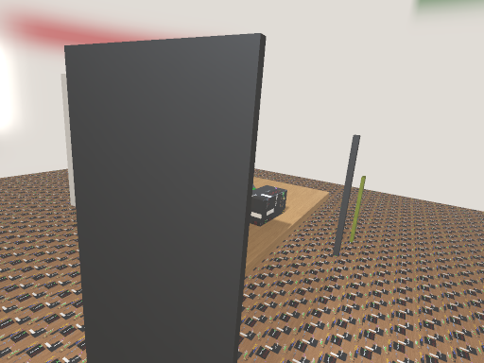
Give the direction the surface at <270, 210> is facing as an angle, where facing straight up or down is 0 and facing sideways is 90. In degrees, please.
90 degrees
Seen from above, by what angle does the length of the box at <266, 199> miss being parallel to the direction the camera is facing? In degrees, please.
33 degrees
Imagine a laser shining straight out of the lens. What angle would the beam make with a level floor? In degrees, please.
14 degrees
